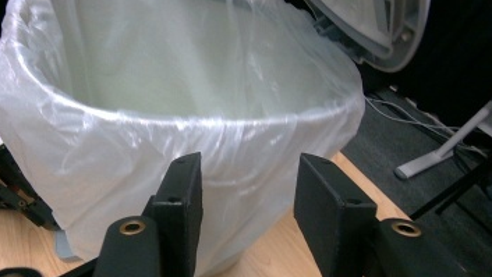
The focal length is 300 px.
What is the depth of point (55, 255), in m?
0.32
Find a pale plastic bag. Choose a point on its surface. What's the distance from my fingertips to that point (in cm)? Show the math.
Where the fingertips would meet: pixel (243, 183), depth ≈ 11.2 cm
Pale plastic bag: pixel (169, 88), depth ≈ 31.9 cm
Ahead = object depth - fingertip depth = 31.9 - 11.2 = 20.7 cm
Right of the fingertips ≈ -6.2 cm
Down from the fingertips ≈ -8.8 cm
Distance = √(ahead² + right² + down²) = √(20.7² + (-6.2)² + (-8.8)²) = 23.3 cm
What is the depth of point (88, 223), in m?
0.18
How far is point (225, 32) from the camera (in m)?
0.29
